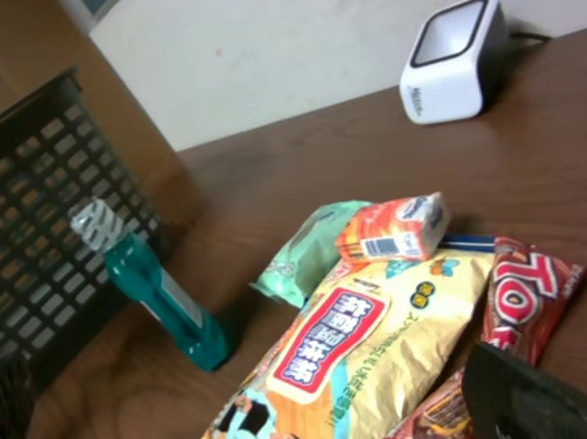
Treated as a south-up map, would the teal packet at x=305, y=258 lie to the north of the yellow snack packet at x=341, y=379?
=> no
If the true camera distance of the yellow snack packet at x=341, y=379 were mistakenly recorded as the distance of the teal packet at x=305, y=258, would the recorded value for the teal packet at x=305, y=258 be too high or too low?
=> too low
